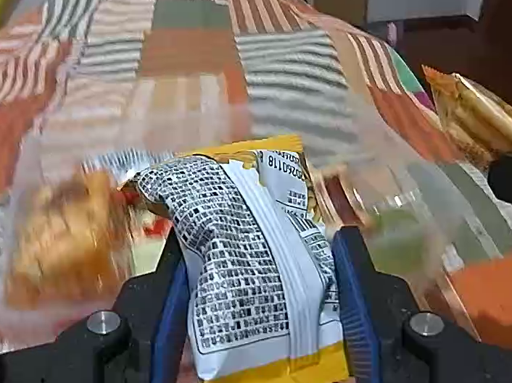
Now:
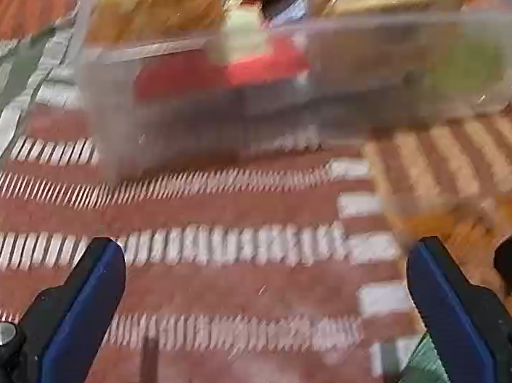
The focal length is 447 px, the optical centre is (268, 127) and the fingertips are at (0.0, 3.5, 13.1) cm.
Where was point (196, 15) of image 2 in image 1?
[93, 290]
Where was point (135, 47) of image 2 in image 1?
[47, 311]
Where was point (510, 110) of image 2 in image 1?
[434, 290]
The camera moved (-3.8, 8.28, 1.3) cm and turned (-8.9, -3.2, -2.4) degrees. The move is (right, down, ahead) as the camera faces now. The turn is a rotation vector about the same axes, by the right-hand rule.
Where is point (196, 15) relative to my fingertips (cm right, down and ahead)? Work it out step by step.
In image 1: (93, 290)
Lens distortion: too large to triangulate
Depth by eye ≈ 17.3 cm
Right of the camera ≈ -2.9 cm
Down from the camera ≈ -4.5 cm
From the fingertips = (right, down, depth) - fingertips = (-2.9, -4.5, 17.3) - (0.0, 3.5, 13.1) = (-2.9, -8.0, 4.2) cm
Between the fingers? no
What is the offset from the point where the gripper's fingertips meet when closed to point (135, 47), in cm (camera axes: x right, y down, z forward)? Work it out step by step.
In image 1: (47, 311)
Lens distortion: too large to triangulate
Depth by eye ≈ 17.1 cm
Right of the camera ≈ -5.3 cm
Down from the camera ≈ -3.2 cm
From the fingertips = (right, down, depth) - fingertips = (-5.3, -3.2, 17.1) - (0.0, 3.5, 13.1) = (-5.3, -6.7, 4.0) cm
Between the fingers? no
